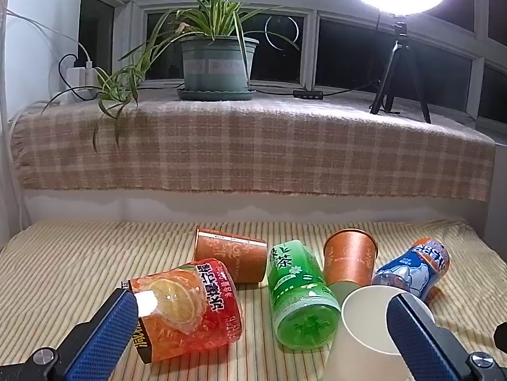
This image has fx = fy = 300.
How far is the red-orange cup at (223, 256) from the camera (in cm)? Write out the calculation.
Physical size ≈ 8.3 cm
Opposite edges: (194, 250), (265, 265)
Size in pixels = √((265 − 194)² + (265 − 250)²) = 73 px
Depth = focal length × physical size / size in pixels = 300 × 8.3 / 73 = 34.1 cm
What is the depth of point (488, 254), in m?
0.437
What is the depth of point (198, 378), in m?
0.238
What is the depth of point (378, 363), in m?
0.172
